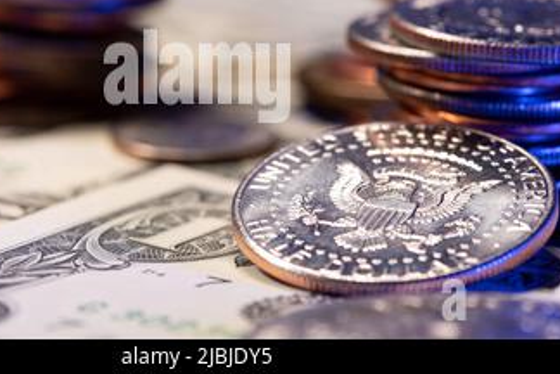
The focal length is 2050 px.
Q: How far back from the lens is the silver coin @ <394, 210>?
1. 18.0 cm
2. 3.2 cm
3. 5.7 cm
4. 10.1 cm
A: 1. 18.0 cm
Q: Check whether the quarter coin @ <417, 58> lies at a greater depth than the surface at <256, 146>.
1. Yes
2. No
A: 2. No
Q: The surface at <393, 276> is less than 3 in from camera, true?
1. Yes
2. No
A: 2. No
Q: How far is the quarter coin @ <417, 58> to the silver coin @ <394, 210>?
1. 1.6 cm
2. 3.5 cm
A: 1. 1.6 cm
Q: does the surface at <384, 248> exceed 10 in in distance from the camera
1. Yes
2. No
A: 2. No
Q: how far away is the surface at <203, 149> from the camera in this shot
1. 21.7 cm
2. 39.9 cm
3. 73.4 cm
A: 1. 21.7 cm
